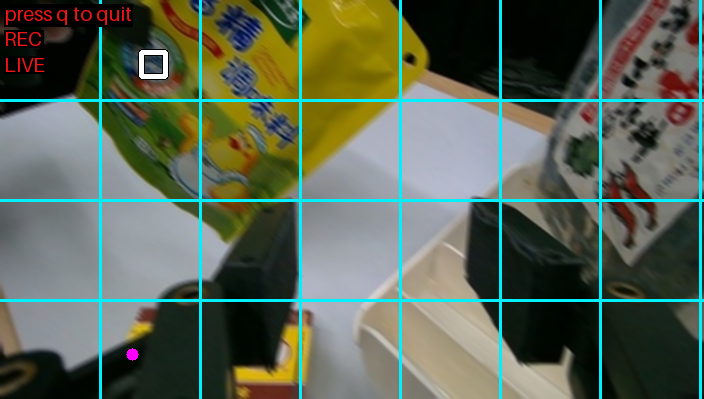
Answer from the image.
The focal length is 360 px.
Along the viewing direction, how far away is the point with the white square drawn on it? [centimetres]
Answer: The camera's distance to the point with the white square drawn on it comes out to 22 centimeters.
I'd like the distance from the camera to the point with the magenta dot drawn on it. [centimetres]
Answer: Measured from the camera, the point with the magenta dot drawn on it is 6 centimeters away.
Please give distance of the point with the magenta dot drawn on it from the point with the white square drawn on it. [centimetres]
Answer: As the crow flies, the point with the magenta dot drawn on it to the point with the white square drawn on it is 21 centimeters.
